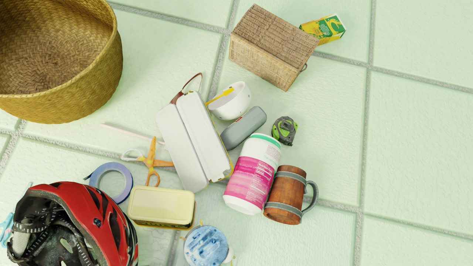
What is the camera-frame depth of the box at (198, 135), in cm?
74.2
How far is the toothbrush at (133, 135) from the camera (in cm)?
78.1
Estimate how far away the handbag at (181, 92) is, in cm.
83.3
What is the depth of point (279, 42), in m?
0.788
